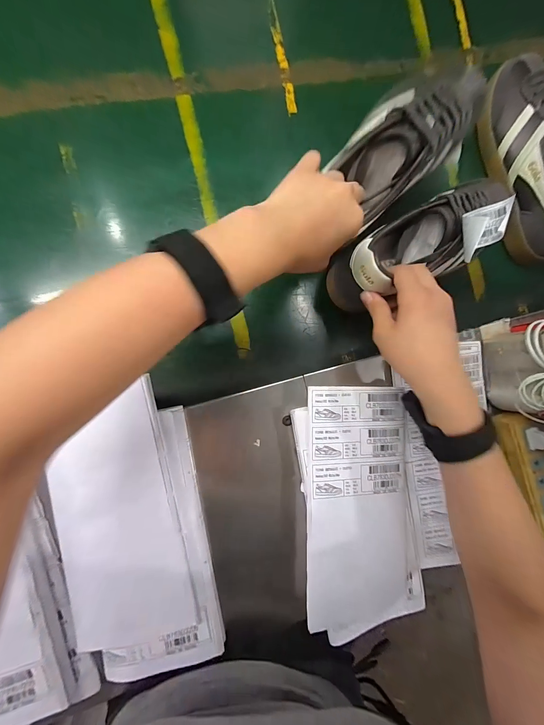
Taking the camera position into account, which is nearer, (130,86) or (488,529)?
(488,529)

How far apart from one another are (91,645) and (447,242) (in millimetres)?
544

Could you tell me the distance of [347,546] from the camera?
0.316 meters

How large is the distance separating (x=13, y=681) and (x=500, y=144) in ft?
2.662

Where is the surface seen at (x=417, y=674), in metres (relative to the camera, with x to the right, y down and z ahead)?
(0.508, 1.089, 1.018)

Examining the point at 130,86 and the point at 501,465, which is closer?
the point at 501,465

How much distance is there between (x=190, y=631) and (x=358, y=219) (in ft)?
1.372

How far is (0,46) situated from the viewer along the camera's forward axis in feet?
1.553

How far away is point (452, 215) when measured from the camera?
0.987 feet

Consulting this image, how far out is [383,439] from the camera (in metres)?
0.329

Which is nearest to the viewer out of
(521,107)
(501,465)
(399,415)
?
(501,465)

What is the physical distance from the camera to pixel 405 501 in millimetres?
339

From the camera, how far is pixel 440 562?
34.0 cm

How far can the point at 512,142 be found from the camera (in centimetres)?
38.6

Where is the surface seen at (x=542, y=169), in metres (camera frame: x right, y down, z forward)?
(0.338, -0.241, 0.363)

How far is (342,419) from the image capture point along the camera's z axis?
0.324 meters

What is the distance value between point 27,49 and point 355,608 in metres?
0.981

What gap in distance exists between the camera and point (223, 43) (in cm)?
69.2

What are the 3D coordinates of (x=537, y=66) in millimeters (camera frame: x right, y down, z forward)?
(347, -387, 381)

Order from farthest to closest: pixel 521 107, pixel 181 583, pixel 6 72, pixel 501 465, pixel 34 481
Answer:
pixel 6 72 > pixel 521 107 > pixel 181 583 > pixel 501 465 > pixel 34 481

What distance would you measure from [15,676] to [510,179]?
78.0 cm

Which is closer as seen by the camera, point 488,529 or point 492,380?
point 488,529

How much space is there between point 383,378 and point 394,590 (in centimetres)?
24.1
